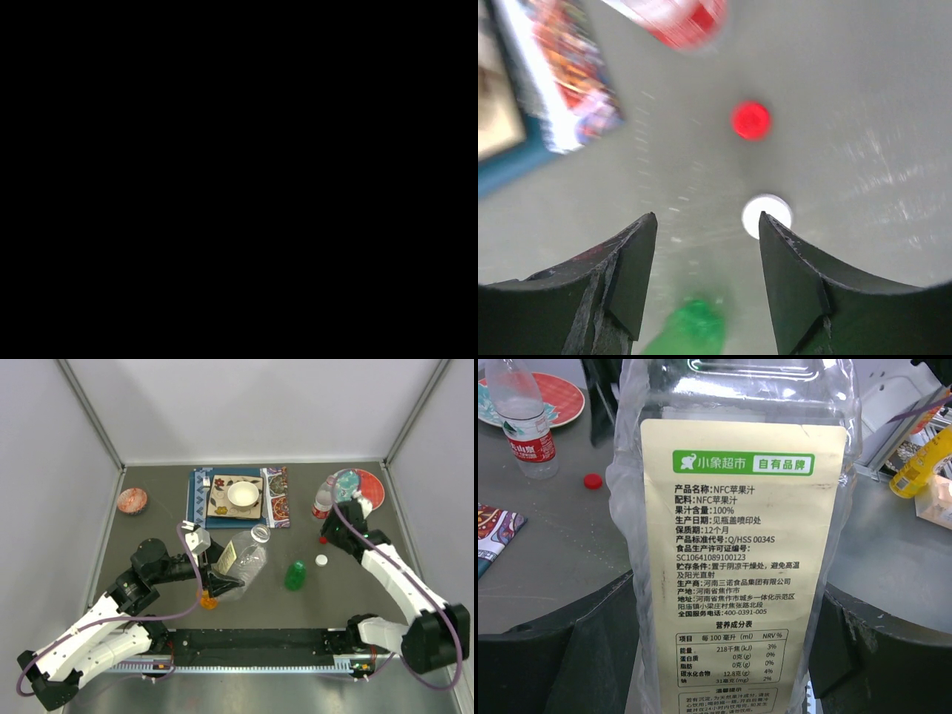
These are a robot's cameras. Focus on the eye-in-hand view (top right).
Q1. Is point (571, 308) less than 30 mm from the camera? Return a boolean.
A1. false

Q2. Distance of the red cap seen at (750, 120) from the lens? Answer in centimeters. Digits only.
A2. 24.7

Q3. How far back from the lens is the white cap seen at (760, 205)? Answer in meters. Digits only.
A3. 0.257

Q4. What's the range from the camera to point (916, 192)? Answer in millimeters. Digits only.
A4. 226

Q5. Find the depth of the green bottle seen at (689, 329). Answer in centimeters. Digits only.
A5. 24.8

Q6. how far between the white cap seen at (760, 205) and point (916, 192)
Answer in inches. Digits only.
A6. 4.8

